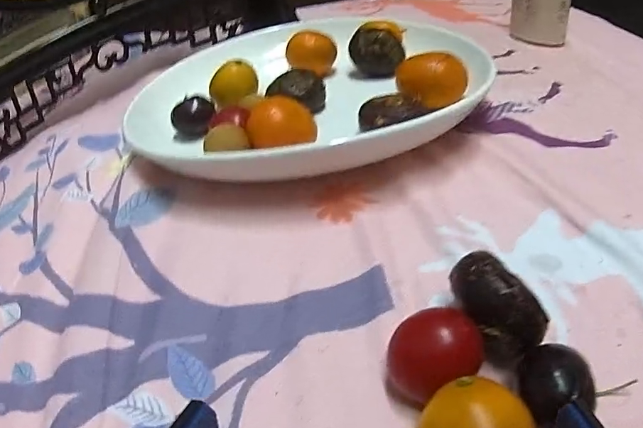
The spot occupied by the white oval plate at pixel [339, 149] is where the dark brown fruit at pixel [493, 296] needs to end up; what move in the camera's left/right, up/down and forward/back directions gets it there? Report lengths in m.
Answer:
0.054m left / 0.063m up / 0.054m forward
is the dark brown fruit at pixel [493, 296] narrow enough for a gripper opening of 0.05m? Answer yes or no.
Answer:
Yes
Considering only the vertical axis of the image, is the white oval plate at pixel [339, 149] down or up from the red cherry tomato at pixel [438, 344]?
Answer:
Up
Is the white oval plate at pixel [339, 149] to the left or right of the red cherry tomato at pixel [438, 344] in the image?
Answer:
Left
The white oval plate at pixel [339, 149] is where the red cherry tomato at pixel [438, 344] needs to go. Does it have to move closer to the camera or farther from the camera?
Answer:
Farther
